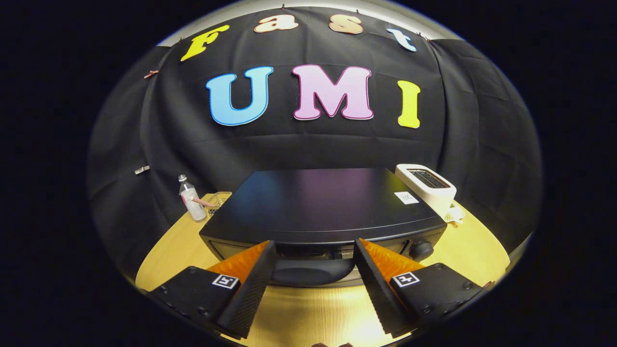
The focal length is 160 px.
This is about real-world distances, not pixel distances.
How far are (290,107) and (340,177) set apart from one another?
0.471 metres

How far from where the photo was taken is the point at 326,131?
644mm

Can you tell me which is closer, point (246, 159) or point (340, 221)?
point (340, 221)

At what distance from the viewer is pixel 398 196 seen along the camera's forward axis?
0.216 metres

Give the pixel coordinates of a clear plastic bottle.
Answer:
(187, 199)

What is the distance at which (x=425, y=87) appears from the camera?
1.853 ft

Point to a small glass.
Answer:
(221, 198)

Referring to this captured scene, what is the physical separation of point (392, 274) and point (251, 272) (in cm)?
9.2

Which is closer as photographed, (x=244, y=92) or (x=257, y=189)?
(x=257, y=189)

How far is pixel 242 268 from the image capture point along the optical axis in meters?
0.086

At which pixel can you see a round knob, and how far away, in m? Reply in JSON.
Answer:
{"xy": [421, 250], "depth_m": 0.148}

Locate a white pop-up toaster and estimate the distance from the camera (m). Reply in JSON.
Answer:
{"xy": [426, 185], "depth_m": 0.314}

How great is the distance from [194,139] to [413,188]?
33.86 inches

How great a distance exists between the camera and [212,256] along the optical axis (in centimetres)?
29.2

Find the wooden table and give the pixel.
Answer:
(462, 250)

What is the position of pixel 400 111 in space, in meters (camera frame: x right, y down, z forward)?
(0.431, -0.390, 0.627)

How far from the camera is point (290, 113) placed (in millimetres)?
595

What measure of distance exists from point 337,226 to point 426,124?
89.6 centimetres

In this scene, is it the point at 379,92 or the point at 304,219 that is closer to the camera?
the point at 304,219

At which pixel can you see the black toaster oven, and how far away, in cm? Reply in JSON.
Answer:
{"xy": [318, 202], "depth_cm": 21.6}

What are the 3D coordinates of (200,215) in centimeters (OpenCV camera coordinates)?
(-36.7, 13.1, 40.6)

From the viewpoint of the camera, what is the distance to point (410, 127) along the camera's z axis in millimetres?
669

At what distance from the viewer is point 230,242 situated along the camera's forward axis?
0.147 m
